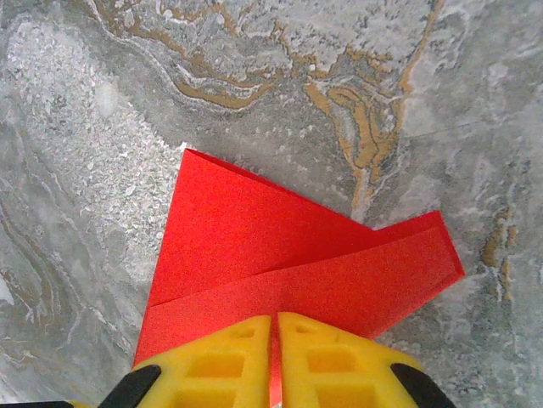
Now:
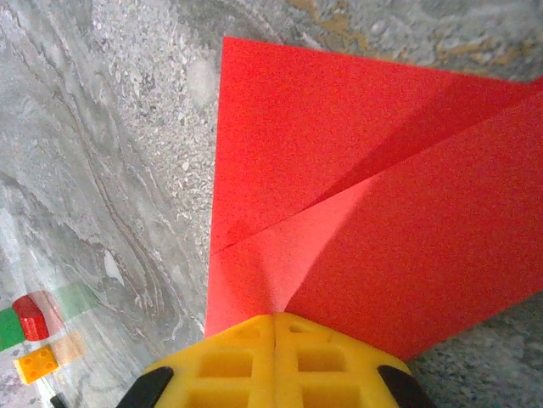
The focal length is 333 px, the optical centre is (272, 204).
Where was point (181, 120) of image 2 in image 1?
[89, 129]
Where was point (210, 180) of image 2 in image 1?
[112, 175]
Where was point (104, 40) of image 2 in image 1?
[18, 70]
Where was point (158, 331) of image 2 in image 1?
[51, 342]
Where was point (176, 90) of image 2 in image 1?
[85, 106]
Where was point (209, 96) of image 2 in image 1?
[112, 108]
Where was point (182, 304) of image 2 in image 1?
[81, 299]
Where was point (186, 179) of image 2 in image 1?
[90, 177]
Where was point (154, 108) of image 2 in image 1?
[64, 122]
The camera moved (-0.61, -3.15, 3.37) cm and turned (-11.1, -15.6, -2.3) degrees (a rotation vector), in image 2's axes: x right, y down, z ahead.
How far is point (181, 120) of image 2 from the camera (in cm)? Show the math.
Match in image 1: (89, 129)
Lens distortion: small
Without the rotation = (89, 129) rotated by (11.1, 15.6, 2.3) degrees = (191, 63)
Shift in y = 63 - 120 = -57 px
Pixels from centre = 63 - 204 = -141 px
Depth = (focal length * move down - pixels from centre * move ahead) / shift = (333 * (-3.15) - (-141) * 3.37) / (-57) = (-1048.95 - (-475.17)) / (-57) = -573.78 / (-57) = 10.1 cm
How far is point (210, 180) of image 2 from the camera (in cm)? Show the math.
Match in image 1: (112, 175)
Lens distortion: small
Without the rotation = (112, 175) rotated by (11.1, 15.6, 2.3) degrees = (212, 109)
Shift in y = 109 - 180 = -71 px
Pixels from centre = 109 - 204 = -95 px
Depth = (focal length * move down - pixels from centre * move ahead) / shift = (333 * (-3.15) - (-95) * 3.37) / (-71) = (-1048.95 - (-320.15)) / (-71) = -728.8 / (-71) = 10.3 cm
